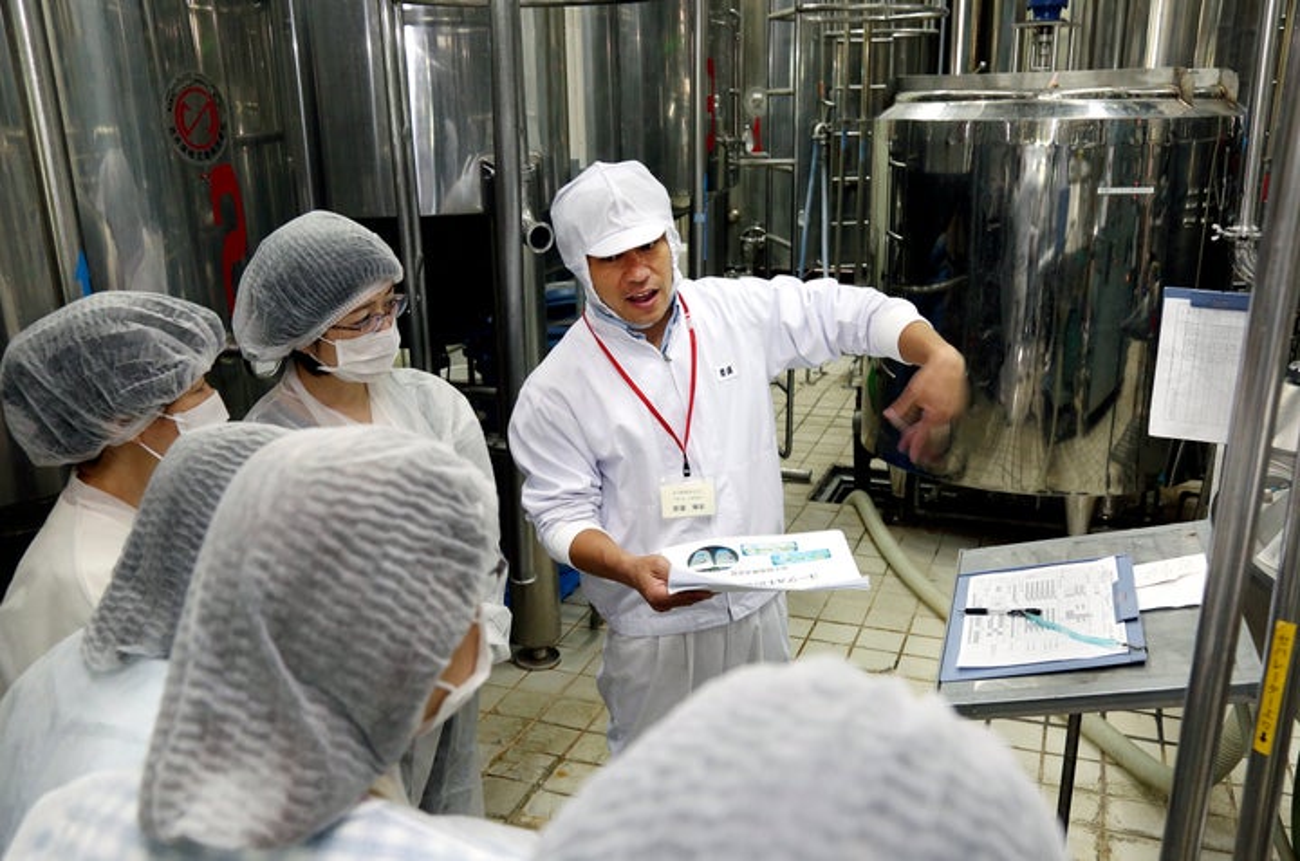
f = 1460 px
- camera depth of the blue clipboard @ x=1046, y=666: 2.151 m
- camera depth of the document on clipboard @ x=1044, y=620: 2.282 m
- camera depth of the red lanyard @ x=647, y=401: 2.585 m
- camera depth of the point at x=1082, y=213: 3.695 m
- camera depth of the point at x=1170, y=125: 3.586 m
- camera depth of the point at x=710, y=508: 2.577 m
